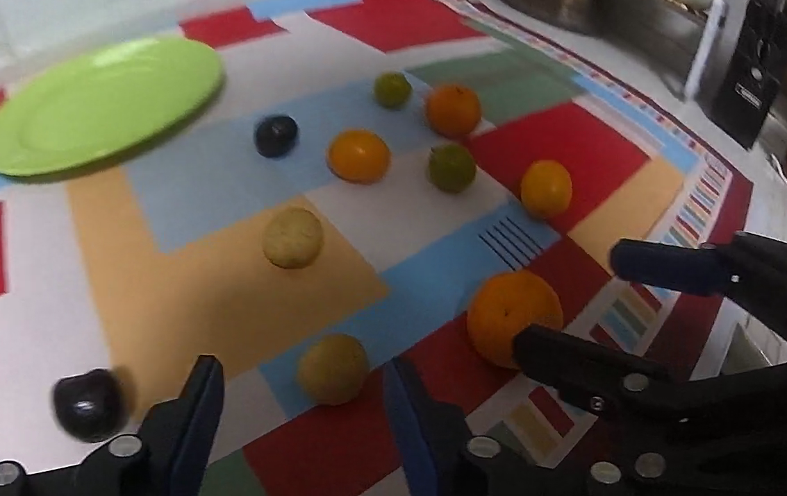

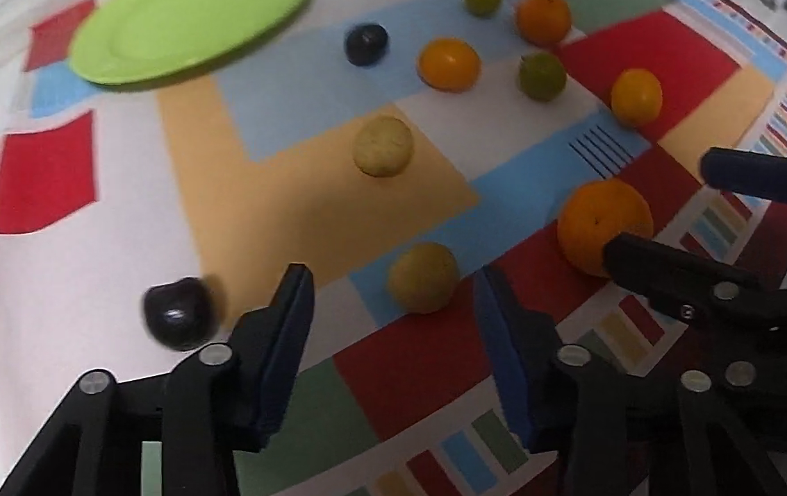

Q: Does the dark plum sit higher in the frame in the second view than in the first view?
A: Yes
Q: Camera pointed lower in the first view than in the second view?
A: No
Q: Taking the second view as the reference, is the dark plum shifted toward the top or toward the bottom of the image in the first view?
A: Toward the bottom
